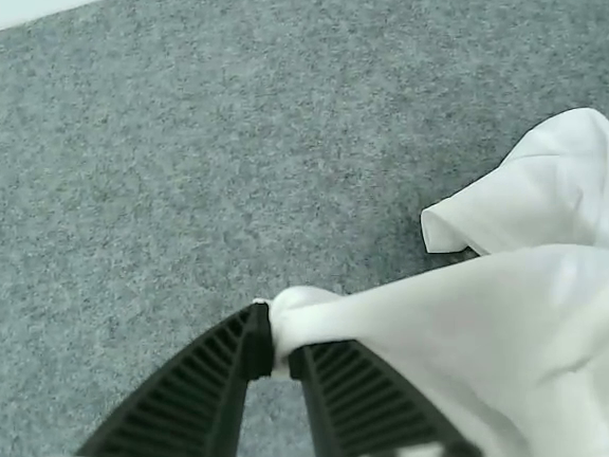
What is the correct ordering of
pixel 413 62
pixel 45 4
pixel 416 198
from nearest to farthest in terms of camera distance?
pixel 416 198 → pixel 413 62 → pixel 45 4

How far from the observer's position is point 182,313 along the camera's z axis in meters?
0.31

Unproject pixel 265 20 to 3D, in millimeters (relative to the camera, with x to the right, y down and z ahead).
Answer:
(-30, -163, 378)

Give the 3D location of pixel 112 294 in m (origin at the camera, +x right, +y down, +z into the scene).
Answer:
(-0.129, 0.045, 0.321)

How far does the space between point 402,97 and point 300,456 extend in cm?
23.9

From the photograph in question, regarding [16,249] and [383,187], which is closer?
[383,187]

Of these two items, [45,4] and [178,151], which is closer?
[178,151]

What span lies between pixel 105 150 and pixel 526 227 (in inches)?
11.63

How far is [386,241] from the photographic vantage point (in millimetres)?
300

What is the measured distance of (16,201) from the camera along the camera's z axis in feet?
1.19

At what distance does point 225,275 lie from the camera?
31.2 centimetres

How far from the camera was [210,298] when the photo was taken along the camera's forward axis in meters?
0.31

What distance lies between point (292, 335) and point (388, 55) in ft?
0.92

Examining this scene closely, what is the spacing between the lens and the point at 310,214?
31.6 centimetres

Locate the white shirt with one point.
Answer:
(517, 321)

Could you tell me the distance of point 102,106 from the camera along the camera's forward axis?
379 millimetres

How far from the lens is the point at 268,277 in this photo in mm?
306

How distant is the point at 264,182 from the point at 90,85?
0.582 feet

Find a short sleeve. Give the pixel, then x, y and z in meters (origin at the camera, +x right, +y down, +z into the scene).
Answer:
(517, 184), at (0.117, -0.024, 0.264)
